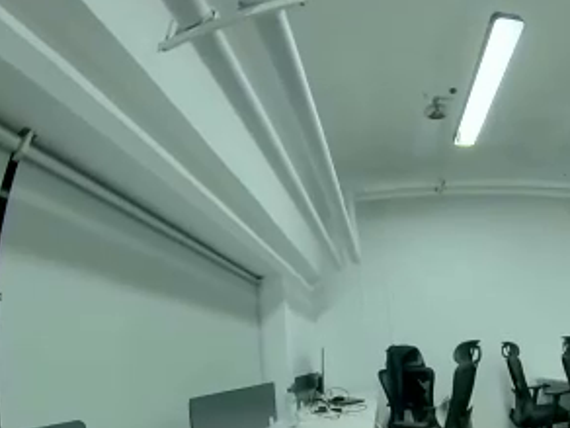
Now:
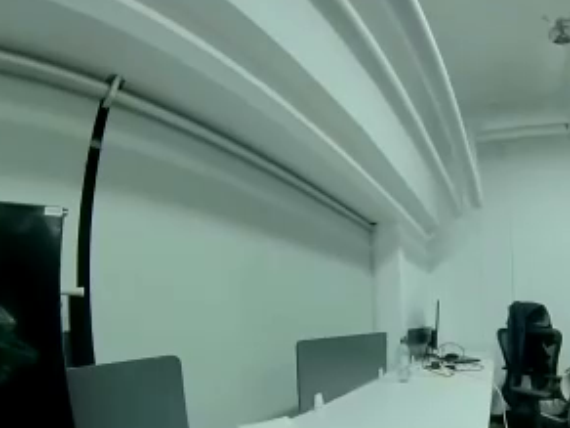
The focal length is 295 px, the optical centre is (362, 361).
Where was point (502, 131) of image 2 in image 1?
[377, 193]
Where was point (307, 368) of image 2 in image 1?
[201, 423]
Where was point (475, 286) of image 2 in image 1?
[356, 332]
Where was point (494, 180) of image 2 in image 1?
[370, 237]
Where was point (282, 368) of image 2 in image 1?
[174, 426]
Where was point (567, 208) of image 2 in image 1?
[434, 260]
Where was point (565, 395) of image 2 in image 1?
[440, 423]
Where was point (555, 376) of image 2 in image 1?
[432, 407]
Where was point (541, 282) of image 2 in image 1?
[415, 326]
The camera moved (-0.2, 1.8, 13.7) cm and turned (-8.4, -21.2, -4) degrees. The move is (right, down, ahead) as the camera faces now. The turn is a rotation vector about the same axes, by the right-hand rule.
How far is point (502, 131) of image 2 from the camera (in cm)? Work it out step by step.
Match in image 1: (377, 193)
Lens distortion: too large to triangulate
Depth by eye ~ 218.3 cm
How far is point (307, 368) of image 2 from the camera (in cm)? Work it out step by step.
Match in image 1: (201, 423)
Lens distortion: too large to triangulate
Depth by eye ~ 98.8 cm
